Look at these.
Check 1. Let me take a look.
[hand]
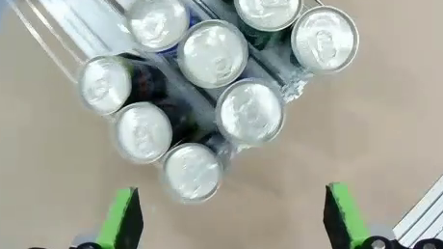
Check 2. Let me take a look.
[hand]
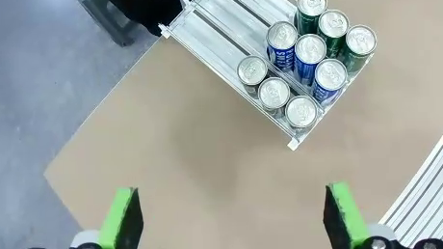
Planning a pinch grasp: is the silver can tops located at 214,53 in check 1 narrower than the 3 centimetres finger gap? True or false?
false
